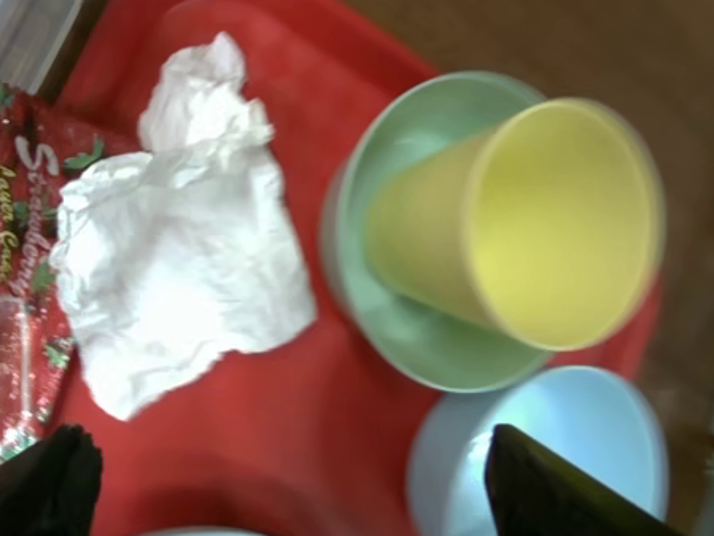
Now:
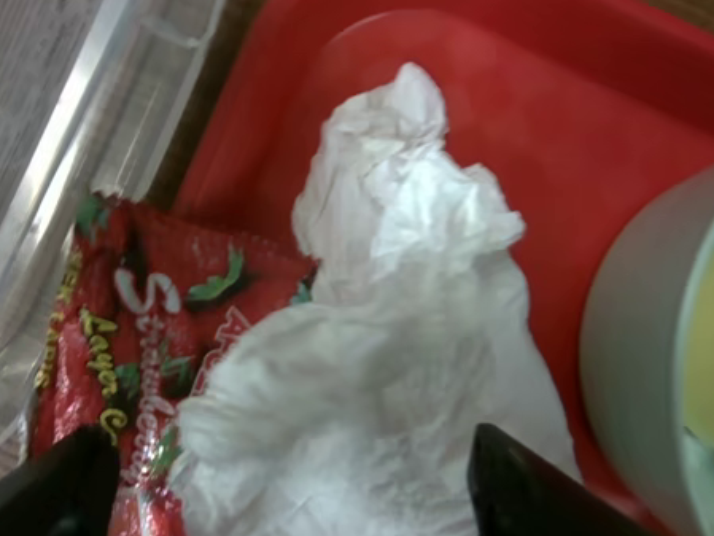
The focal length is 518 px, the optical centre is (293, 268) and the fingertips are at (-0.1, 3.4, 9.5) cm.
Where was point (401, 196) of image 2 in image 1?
[205, 111]
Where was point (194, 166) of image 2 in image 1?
[69, 83]
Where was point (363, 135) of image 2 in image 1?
[188, 75]
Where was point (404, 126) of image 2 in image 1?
[216, 73]
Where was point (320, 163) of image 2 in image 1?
[158, 91]
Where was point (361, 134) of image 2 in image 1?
[187, 73]
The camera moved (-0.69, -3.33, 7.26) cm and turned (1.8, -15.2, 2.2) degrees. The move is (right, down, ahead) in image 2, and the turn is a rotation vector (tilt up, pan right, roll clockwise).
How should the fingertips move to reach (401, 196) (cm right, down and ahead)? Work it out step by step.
In image 1: (205, 111)
Lens distortion: small
With the camera's turn undone = (205, 111) rotated by (-1.8, 15.2, -2.2) degrees = (338, 131)
Shift in y = 131 - 196 = -65 px
Pixels from centre = 131 - 268 = -137 px
Depth = (focal length · move down - pixels from centre · move ahead) / shift = (518 · (-3.33) - (-137) · 7.26) / (-65) = (-1724.94 - (-994.62)) / (-65) = -730.32 / (-65) = 11.2 cm
Right of the camera = (x - centre x) · depth / focal length = (401 - 293) · 11.2 / 518 = 2.3 cm
Down from the camera = (y - centre y) · depth / focal length = (196 - 268) · 11.2 / 518 = -1.6 cm
From the fingertips = (right, down, depth) - fingertips = (2.3, -1.6, 11.2) - (-0.1, 3.4, 9.5) = (2.4, -5.0, 1.7) cm
Between the fingers? no
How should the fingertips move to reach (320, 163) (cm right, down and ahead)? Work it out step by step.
In image 1: (158, 91)
Lens distortion: small
With the camera's turn undone = (158, 91) rotated by (-1.8, 15.2, -2.2) degrees = (293, 117)
Shift in y = 117 - 163 = -46 px
Pixels from centre = 117 - 268 = -151 px
Depth = (focal length · move down - pixels from centre · move ahead) / shift = (518 · (-3.33) - (-151) · 7.26) / (-46) = (-1724.94 - (-1096.26)) / (-46) = -628.68 / (-46) = 13.7 cm
Right of the camera = (x - centre x) · depth / focal length = (320 - 293) · 13.7 / 518 = 0.7 cm
Down from the camera = (y - centre y) · depth / focal length = (163 - 268) · 13.7 / 518 = -2.8 cm
From the fingertips = (right, down, depth) - fingertips = (0.7, -2.8, 13.7) - (-0.1, 3.4, 9.5) = (0.8, -6.2, 4.2) cm
Between the fingers? no
